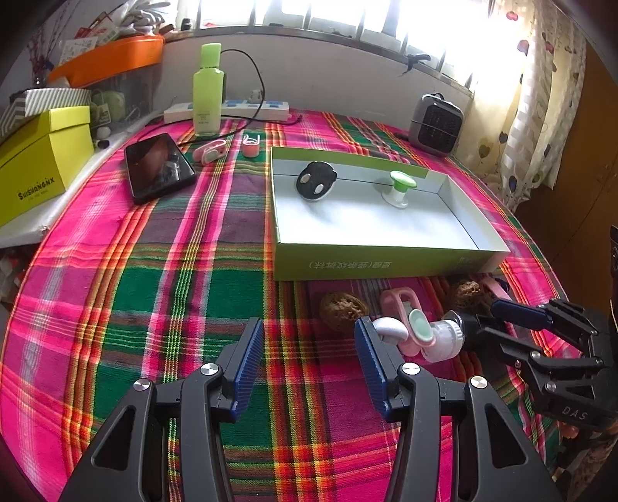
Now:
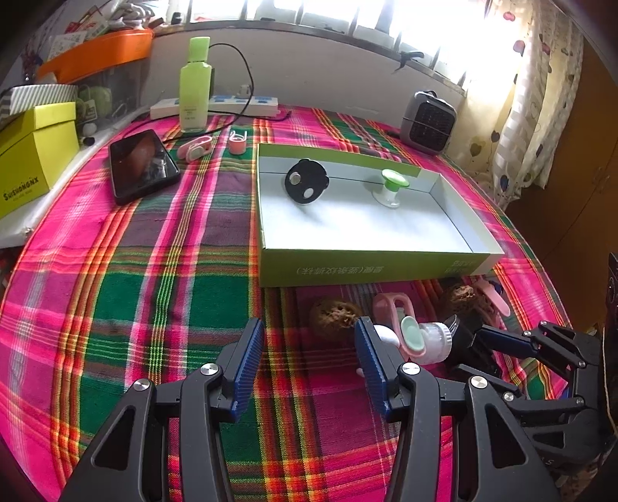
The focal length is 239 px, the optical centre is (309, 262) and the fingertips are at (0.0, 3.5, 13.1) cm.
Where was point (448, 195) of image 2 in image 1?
[455, 196]
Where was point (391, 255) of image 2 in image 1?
[398, 250]
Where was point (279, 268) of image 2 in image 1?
[292, 262]
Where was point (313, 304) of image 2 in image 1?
[324, 298]
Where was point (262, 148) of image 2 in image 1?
[275, 151]
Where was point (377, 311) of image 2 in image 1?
[384, 305]
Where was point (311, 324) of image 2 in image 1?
[321, 316]
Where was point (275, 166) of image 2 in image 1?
[288, 168]
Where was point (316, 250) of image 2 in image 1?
[326, 244]
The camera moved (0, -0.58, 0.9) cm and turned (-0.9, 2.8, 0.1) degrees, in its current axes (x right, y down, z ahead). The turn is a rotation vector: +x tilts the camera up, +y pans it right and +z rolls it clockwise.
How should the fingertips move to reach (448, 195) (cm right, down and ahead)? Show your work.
In image 1: (455, 196)
Lens distortion: too large to triangulate
Depth ≈ 26.1 cm
Right of the camera ≈ 18.0 cm
Down from the camera ≈ -8.6 cm
Offset = (right, down, depth) - fingertips = (18.0, -8.6, 26.1) - (0.0, 3.5, 13.1) = (18.0, -12.1, 13.0) cm
Is that point where the fingertips would close? no
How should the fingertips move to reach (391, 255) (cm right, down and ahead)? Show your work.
In image 1: (398, 250)
Lens distortion: small
With the camera's turn undone = (398, 250) rotated by (0.9, -2.8, -0.1) degrees = (385, 246)
Shift in y = 246 - 255 = -9 px, too small to triangulate
Depth ≈ 14.5 cm
Right of the camera ≈ 5.2 cm
Down from the camera ≈ -0.5 cm
Offset = (right, down, depth) - fingertips = (5.2, -0.5, 14.5) - (0.0, 3.5, 13.1) = (5.2, -4.0, 1.4) cm
Is that point where the fingertips would close? no
